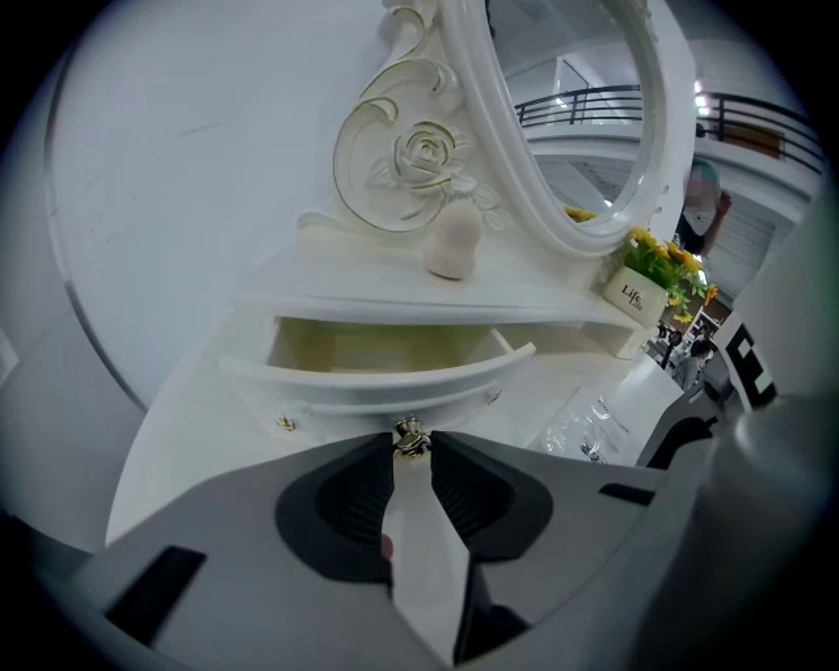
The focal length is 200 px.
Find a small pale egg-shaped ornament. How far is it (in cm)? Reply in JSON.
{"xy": [452, 241], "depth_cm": 12.9}
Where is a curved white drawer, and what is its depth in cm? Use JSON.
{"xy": [319, 380], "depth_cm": 8.2}
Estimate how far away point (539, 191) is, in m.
0.18
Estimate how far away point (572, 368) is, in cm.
24.1
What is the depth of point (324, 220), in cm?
17.1
